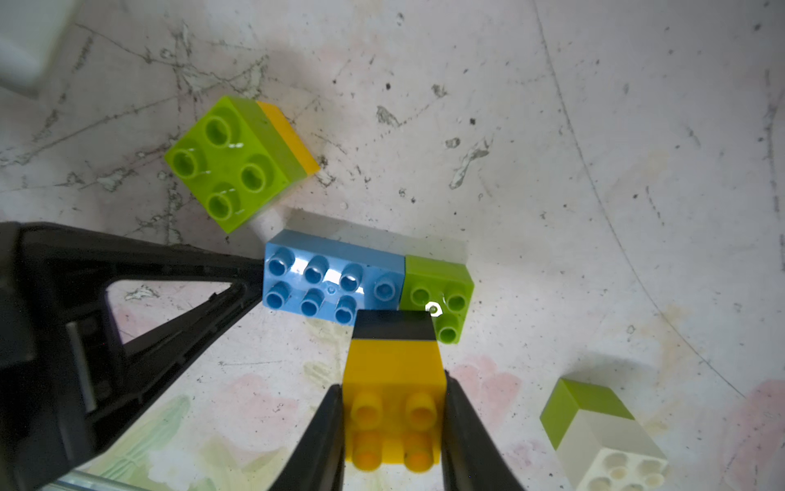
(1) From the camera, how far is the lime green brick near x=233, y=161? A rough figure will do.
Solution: roughly 0.09 meters
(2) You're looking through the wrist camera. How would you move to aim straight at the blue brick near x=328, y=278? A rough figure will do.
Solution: left by 0.03 meters / up by 0.02 meters
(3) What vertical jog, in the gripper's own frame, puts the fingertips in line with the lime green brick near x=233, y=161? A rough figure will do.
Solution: up by 0.07 meters
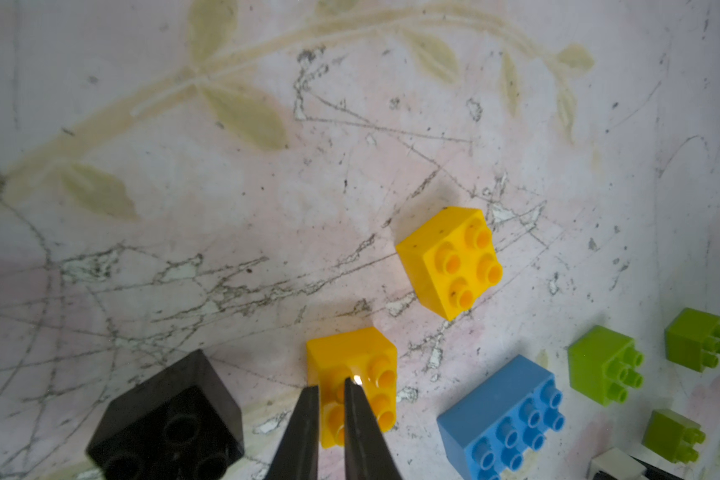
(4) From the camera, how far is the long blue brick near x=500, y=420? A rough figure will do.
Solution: roughly 0.14 meters
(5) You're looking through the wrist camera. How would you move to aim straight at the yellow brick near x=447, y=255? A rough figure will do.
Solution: right by 0.04 meters / up by 0.04 meters
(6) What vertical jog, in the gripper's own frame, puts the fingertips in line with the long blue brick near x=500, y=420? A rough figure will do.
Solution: down by 0.05 meters
